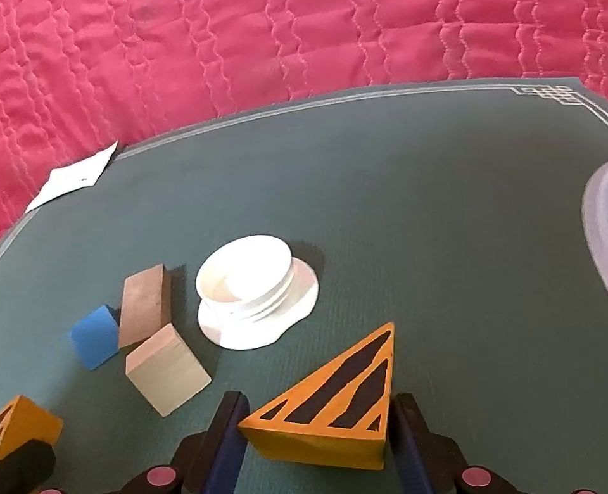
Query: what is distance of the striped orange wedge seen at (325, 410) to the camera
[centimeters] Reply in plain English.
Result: From where the picture was taken, the striped orange wedge seen at (325, 410) is about 9.9 centimeters away.
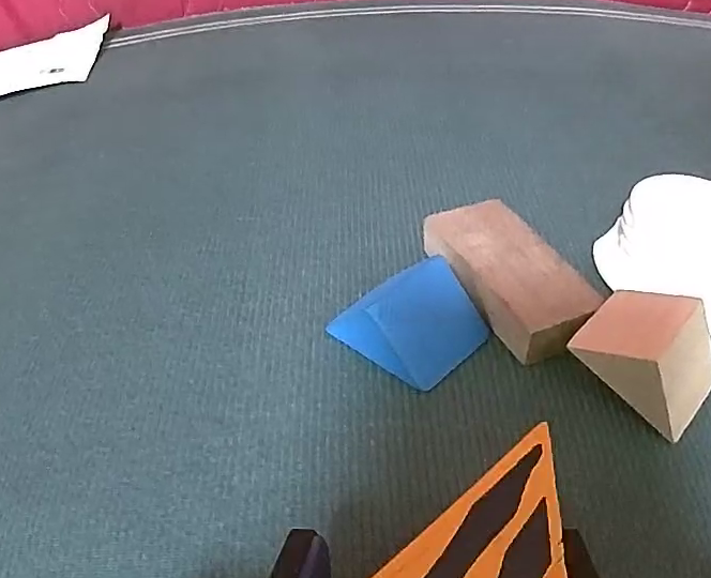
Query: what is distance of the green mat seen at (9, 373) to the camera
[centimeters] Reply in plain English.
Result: From where the picture was taken, the green mat seen at (9, 373) is about 18.9 centimeters away.
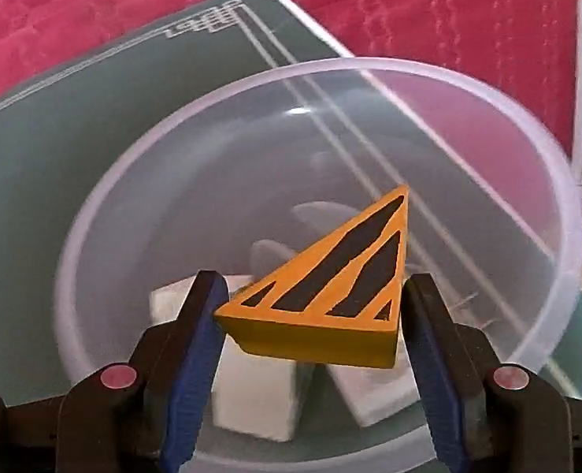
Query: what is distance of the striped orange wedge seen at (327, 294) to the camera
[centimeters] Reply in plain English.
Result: From where the picture was taken, the striped orange wedge seen at (327, 294) is about 10.7 centimeters away.
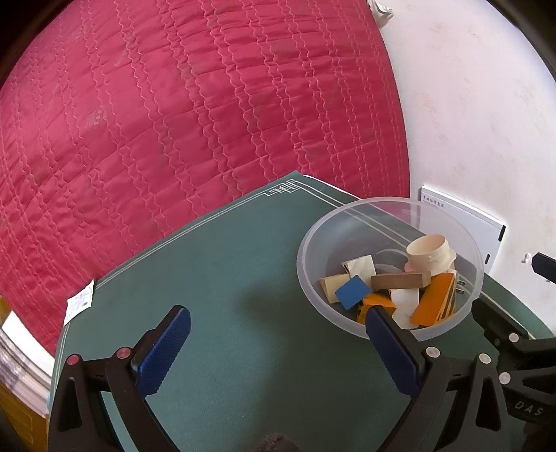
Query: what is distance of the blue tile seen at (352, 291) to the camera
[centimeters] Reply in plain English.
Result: From where the picture was taken, the blue tile seen at (352, 291) is about 19.3 centimeters away.
